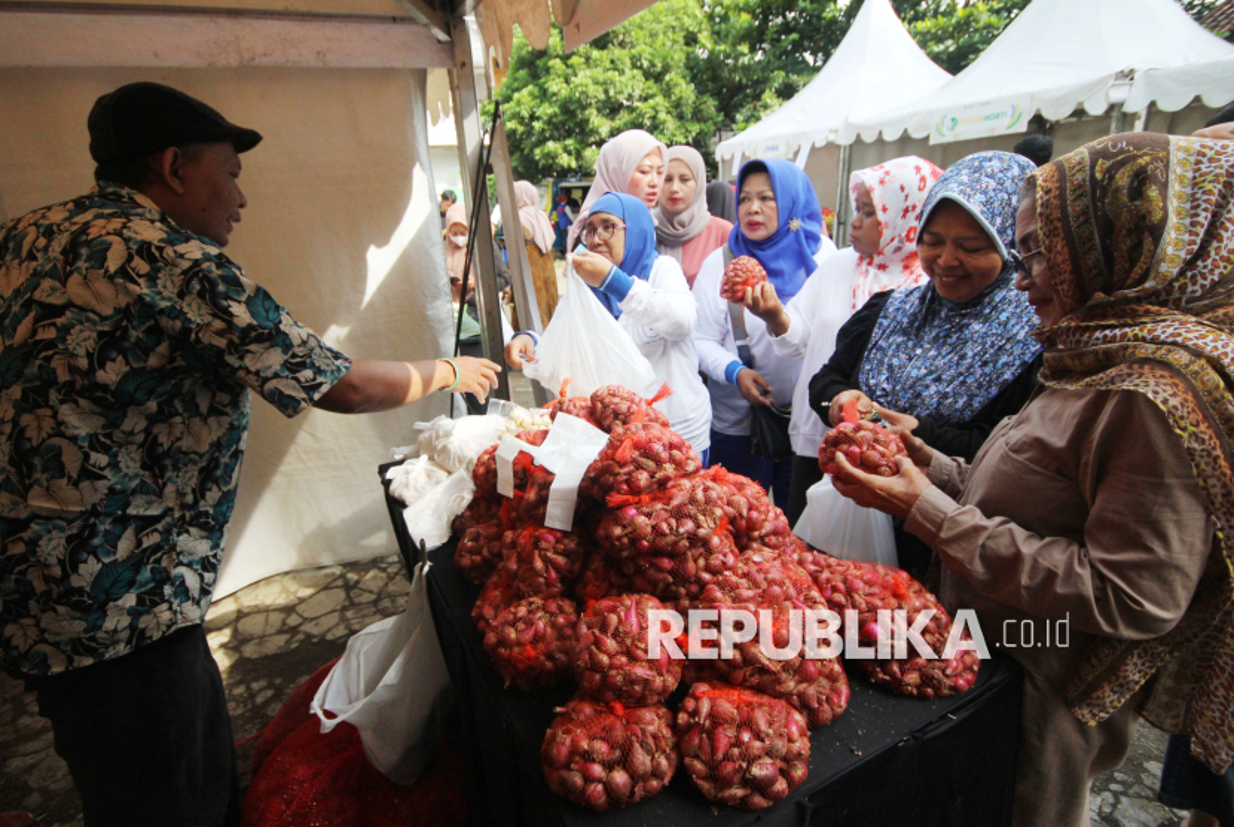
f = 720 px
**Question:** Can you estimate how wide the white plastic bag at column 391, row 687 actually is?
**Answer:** 21.7 cm

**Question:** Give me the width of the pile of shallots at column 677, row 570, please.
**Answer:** 62.3 cm

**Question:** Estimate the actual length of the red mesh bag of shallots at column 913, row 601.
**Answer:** 22.8 cm

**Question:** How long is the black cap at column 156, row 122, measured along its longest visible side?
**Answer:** 25.3 cm

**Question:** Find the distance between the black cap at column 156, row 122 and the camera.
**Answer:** 105.2 cm

